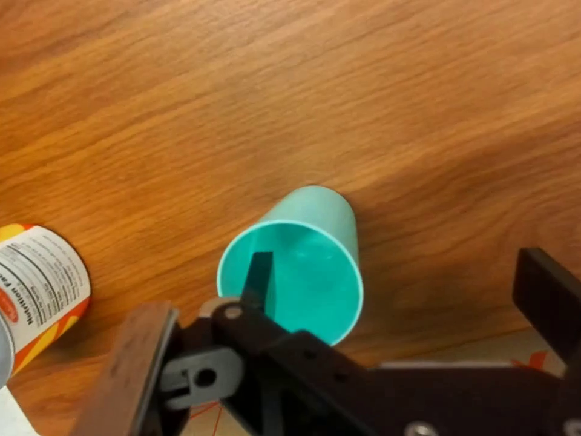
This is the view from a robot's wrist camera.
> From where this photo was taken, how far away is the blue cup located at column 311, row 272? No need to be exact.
Roughly 0.21 m.
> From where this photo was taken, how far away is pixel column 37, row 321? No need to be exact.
Roughly 0.21 m.
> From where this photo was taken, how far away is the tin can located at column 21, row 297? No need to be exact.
Roughly 0.20 m.
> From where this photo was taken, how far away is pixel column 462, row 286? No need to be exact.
Roughly 0.20 m.
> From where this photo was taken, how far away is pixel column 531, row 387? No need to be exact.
Roughly 0.09 m.
